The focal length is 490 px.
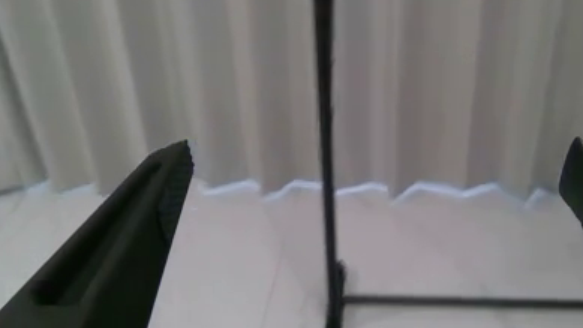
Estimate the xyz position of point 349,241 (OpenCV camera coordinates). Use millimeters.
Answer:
(168, 220, 1355)

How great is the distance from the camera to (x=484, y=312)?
3.504 feet

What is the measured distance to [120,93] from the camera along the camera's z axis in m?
1.542

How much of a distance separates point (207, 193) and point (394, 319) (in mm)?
774

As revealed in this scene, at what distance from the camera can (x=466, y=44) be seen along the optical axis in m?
1.344

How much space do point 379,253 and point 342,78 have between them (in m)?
0.529

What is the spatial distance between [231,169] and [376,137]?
491 millimetres

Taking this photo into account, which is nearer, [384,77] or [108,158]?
[384,77]

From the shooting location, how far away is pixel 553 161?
1.446 meters

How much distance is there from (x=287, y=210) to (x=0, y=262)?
0.779 meters

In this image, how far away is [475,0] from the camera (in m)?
1.287

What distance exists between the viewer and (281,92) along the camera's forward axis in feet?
4.941

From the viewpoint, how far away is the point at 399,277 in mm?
1202

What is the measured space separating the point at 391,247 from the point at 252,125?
0.570m

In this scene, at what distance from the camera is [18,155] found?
1.668m

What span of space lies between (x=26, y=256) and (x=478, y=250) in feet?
4.005

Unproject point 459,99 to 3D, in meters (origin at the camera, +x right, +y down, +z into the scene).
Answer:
(0.508, -0.193, 1.422)

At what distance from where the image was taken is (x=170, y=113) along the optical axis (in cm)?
157.6

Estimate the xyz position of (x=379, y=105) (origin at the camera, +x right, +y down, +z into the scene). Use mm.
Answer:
(275, -178, 1471)
